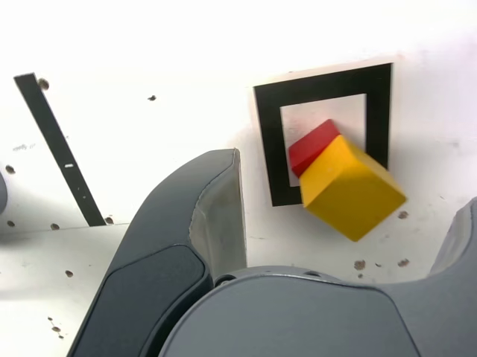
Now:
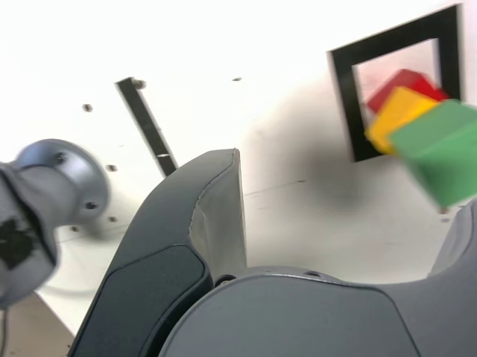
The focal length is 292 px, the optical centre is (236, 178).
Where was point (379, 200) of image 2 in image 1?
[296, 248]
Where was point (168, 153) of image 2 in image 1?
[75, 164]
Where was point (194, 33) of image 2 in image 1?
[105, 39]
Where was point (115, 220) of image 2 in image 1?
[13, 225]
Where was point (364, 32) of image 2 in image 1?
[292, 73]
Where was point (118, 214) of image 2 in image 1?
[16, 219]
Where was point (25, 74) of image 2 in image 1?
out of view
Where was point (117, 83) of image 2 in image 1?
[16, 78]
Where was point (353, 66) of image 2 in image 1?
[281, 108]
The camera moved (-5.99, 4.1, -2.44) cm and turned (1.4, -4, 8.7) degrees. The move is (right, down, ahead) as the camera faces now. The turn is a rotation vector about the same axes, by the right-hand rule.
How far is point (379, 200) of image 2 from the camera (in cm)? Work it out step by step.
Same point in image 1: (296, 248)
Lens distortion: small
Corrected for the turn = (296, 248) rotated by (-1.4, 4, -8.7) degrees = (329, 245)
Parallax in x = 329 − 379 = -50 px
Pixels from centre = 329 − 236 = 93 px
Depth = (focal length × move right − pixels from centre × move ahead) / parallax = (292 × (-5.99) − 93 × (-2.44)) / (-50) = (-1749.08 − (-226.92)) / (-50) = -1522.16 / (-50) = 30.4 cm
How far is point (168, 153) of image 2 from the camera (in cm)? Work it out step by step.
Same point in image 1: (75, 164)
Lens distortion: small
Corrected for the turn = (75, 164) rotated by (-1.4, 4, -8.7) degrees = (101, 194)
Parallax in x = 101 − 168 = -67 px
Pixels from centre = 101 − 236 = -135 px
Depth = (focal length × move right − pixels from centre × move ahead) / parallax = (292 × (-5.99) − (-135) × (-2.44)) / (-67) = (-1749.08 − 329.4) / (-67) = -2078.48 / (-67) = 31.0 cm
